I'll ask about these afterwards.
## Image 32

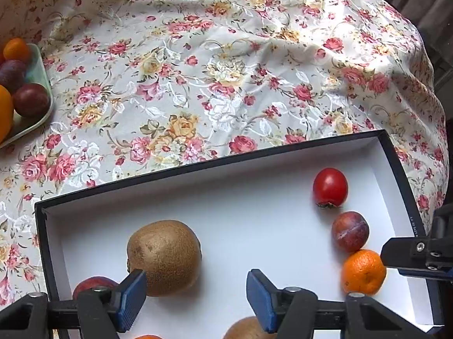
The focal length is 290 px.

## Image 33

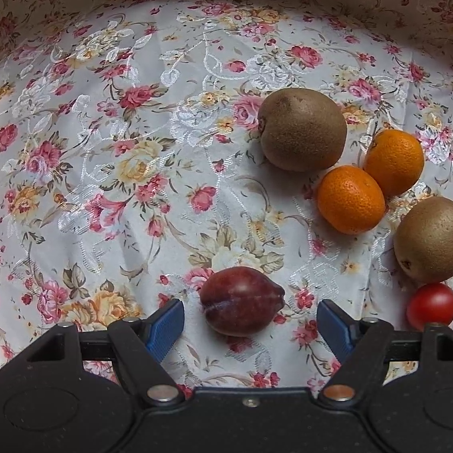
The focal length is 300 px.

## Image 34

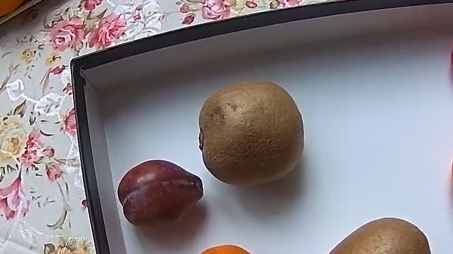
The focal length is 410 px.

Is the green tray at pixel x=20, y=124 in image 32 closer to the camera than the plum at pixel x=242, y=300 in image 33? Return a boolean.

false

